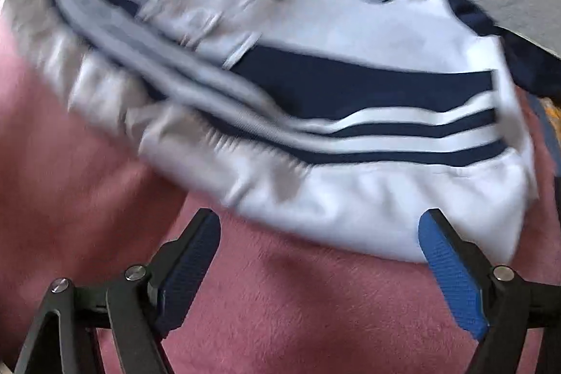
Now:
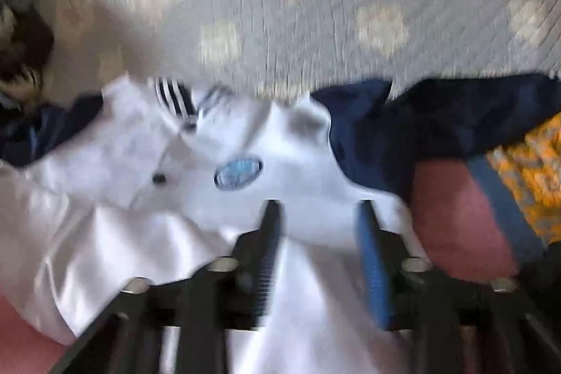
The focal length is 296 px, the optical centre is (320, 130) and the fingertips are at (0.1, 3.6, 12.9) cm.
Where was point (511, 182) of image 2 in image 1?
[555, 125]
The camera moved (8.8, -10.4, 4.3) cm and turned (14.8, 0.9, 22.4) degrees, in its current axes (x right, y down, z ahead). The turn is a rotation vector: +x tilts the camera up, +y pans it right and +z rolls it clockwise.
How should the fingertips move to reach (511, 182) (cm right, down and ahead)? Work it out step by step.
In image 1: (555, 125)
Lens distortion: too large to triangulate
Depth by eye ≈ 27.1 cm
Right of the camera ≈ 20.9 cm
Down from the camera ≈ 5.7 cm
Offset = (right, down, depth) − fingertips = (20.9, 5.7, 27.1) − (0.1, 3.6, 12.9) = (20.8, 2.1, 14.2) cm
Would closing now pinch that exact spot? no
